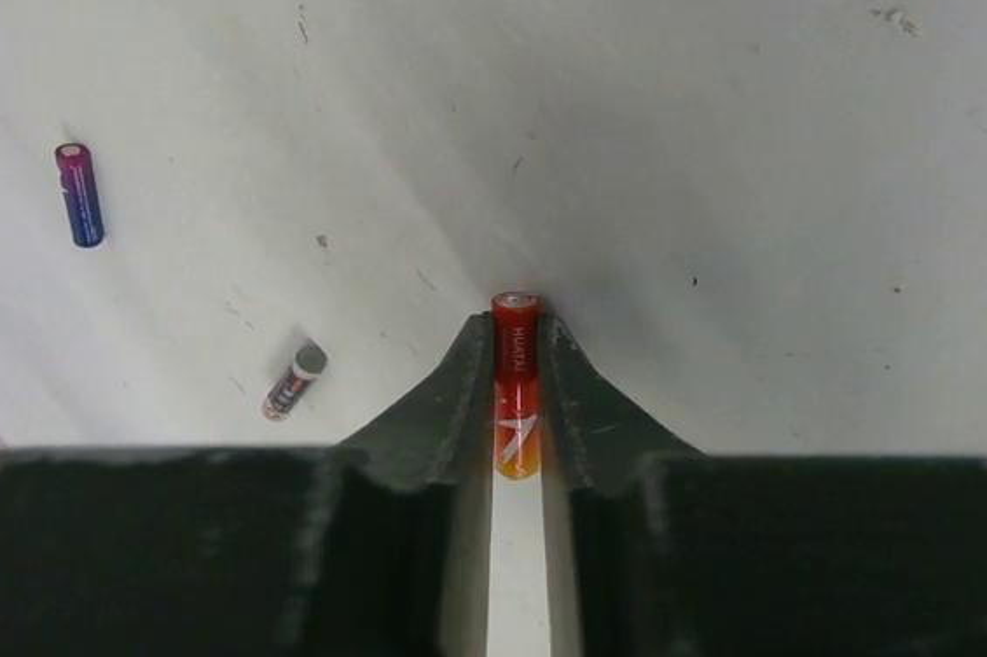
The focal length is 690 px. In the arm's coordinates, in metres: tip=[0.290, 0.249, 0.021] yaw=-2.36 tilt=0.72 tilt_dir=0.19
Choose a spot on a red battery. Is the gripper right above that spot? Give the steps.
Red battery: at (514, 311)
Going straight down, the gripper lands at: (519, 333)
Offset right in the picture ≈ 0.001 m
Offset up in the picture ≈ 0.008 m
Picture right, in the arm's axes = (cos(yaw), sin(yaw)) = (cos(-2.36), sin(-2.36)) = (-0.710, -0.704)
Picture up, in the arm's axes = (-sin(yaw), cos(yaw)) = (0.704, -0.710)
Move = offset right · picture right + offset up · picture up = 0.001 · (-0.710, -0.704) + 0.008 · (0.704, -0.710) = (0.005, -0.006) m
Goal = tip + move = (0.290, 0.249) + (0.005, -0.006) = (0.295, 0.243) m
Length of the move = √(0.005² + (-0.006)²) = 0.008 m
Lined up (within 0.02 m)? 0.008 < 0.02, so yes
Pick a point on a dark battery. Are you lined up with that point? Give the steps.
Dark battery: at (310, 360)
Going straight down, the gripper lands at: (519, 333)
Offset right in the picture ≈ -0.078 m
Offset up in the picture ≈ -0.040 m
Picture right, in the arm's axes = (cos(yaw), sin(yaw)) = (cos(-2.36), sin(-2.36)) = (-0.710, -0.704)
Picture up, in the arm's axes = (-sin(yaw), cos(yaw)) = (0.704, -0.710)
Move = offset right · picture right + offset up · picture up = -0.078 · (-0.710, -0.704) + (-0.040) · (0.704, -0.710) = (0.027, 0.083) m
Goal = tip + move = (0.290, 0.249) + (0.027, 0.083) = (0.317, 0.332) m
Length of the move = √(0.027² + 0.083²) = 0.087 m
Lined up (within 0.02 m)? 0.087 ≥ 0.02, so no
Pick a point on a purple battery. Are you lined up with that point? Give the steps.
Purple battery: at (72, 156)
Going straight down, the gripper lands at: (519, 333)
Offset right in the picture ≈ -0.188 m
Offset up in the picture ≈ 0.005 m
Picture right, in the arm's axes = (cos(yaw), sin(yaw)) = (cos(-2.36), sin(-2.36)) = (-0.710, -0.704)
Picture up, in the arm's axes = (-sin(yaw), cos(yaw)) = (0.704, -0.710)
Move = offset right · picture right + offset up · picture up = -0.188 · (-0.710, -0.704) + 0.005 · (0.704, -0.710) = (0.137, 0.129) m
Goal = tip + move = (0.290, 0.249) + (0.137, 0.129) = (0.427, 0.378) m
Length of the move = √(0.137² + 0.129²) = 0.188 m
Lined up (within 0.02 m)? 0.188 ≥ 0.02, so no
